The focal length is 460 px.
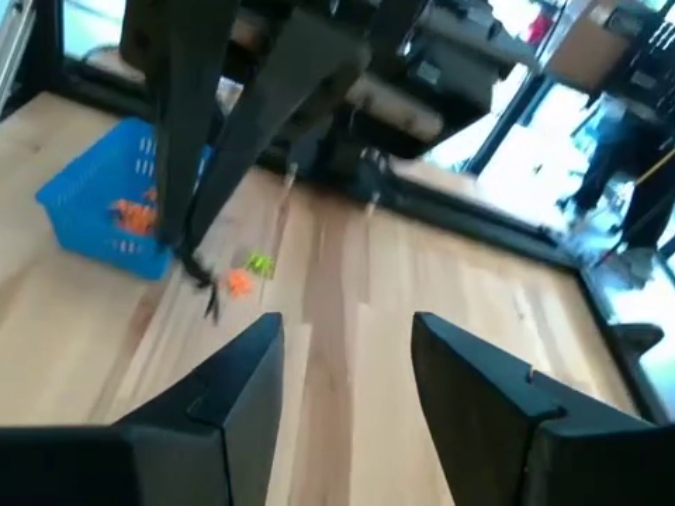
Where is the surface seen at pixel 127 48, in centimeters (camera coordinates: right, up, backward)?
(-7.1, 6.9, -14.9)

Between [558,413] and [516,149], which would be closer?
[558,413]

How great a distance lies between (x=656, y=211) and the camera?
2.68 m

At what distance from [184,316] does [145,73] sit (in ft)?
0.83

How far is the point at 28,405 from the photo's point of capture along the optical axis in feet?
0.92

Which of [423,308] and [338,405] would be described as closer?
[338,405]

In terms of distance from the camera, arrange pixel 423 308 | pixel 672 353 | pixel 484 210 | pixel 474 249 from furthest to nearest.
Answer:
1. pixel 672 353
2. pixel 484 210
3. pixel 474 249
4. pixel 423 308

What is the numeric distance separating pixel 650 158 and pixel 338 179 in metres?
2.53

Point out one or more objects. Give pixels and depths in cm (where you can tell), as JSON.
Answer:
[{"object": "orange trinket", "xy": [239, 283], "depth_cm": 42.0}, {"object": "blue basket", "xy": [107, 211]}]

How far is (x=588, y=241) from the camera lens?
282.0 centimetres

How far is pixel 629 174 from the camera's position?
2.62 m

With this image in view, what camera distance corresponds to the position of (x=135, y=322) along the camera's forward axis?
0.35 m

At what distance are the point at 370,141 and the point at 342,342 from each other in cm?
24.7

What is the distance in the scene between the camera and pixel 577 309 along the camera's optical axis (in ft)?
1.97

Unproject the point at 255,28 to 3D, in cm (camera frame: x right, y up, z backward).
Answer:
(-2.8, 7.5, -15.1)

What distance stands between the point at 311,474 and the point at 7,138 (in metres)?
0.43

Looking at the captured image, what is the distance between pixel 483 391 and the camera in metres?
0.07

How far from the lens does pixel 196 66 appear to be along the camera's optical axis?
0.13m
